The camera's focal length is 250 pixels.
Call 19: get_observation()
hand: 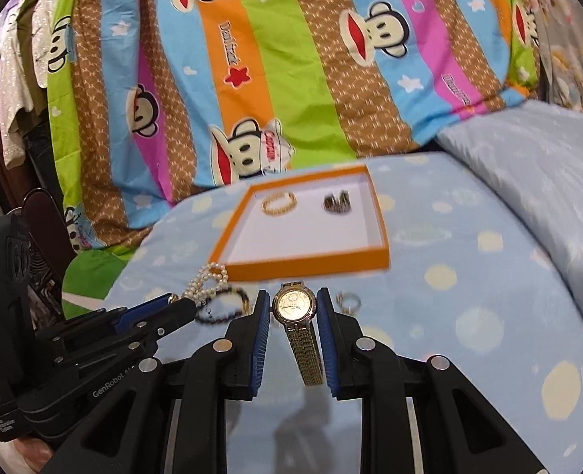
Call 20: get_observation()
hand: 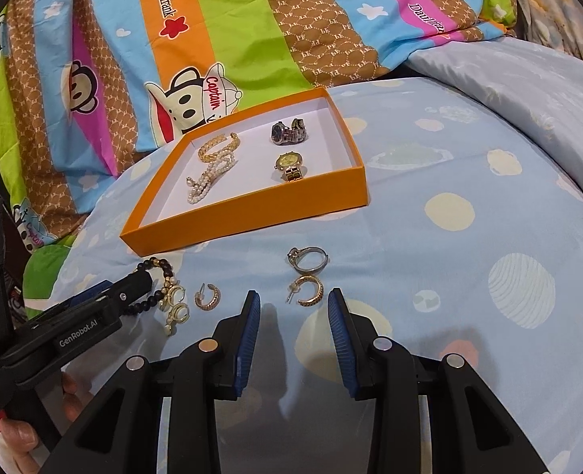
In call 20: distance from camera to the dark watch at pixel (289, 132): 24 cm
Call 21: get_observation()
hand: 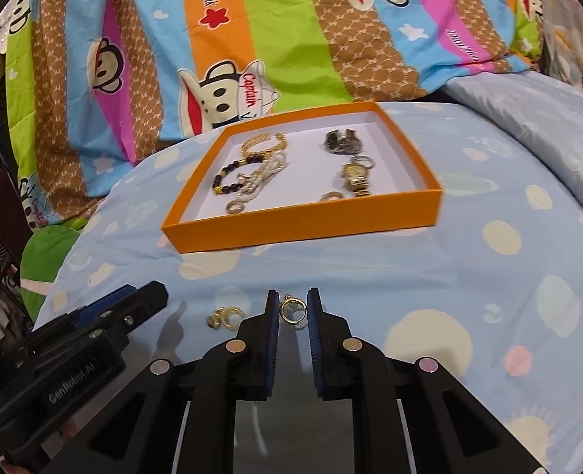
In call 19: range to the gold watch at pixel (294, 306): 12 cm
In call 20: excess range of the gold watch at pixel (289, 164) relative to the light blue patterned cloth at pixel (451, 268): 8 cm
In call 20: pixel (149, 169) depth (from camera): 36 cm
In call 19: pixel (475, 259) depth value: 21 cm
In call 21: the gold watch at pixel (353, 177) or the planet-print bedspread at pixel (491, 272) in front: the planet-print bedspread
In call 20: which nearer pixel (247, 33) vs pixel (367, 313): pixel (367, 313)
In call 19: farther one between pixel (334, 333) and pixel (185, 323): pixel (185, 323)
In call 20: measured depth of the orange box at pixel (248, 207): 16 cm
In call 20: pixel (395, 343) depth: 7 cm
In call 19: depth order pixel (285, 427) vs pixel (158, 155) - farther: pixel (158, 155)
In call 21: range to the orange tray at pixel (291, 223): 17 cm
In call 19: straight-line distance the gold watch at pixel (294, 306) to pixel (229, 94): 61 cm
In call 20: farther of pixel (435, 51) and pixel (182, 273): pixel (435, 51)
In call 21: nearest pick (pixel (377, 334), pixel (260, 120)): pixel (377, 334)
